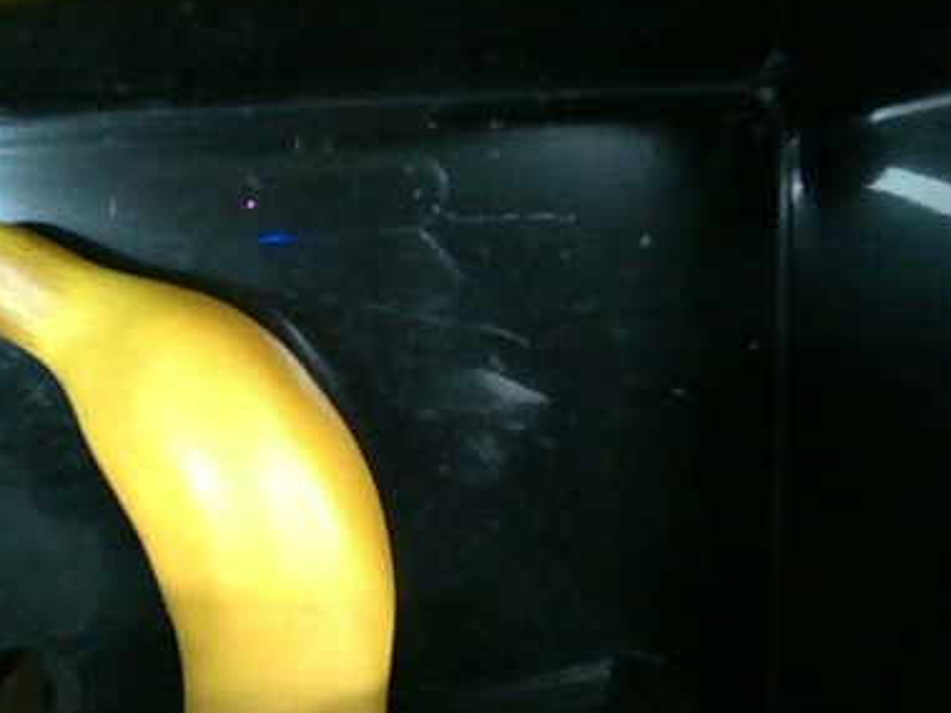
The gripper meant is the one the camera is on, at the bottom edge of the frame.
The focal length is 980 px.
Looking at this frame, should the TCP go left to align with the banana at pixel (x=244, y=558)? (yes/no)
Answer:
yes
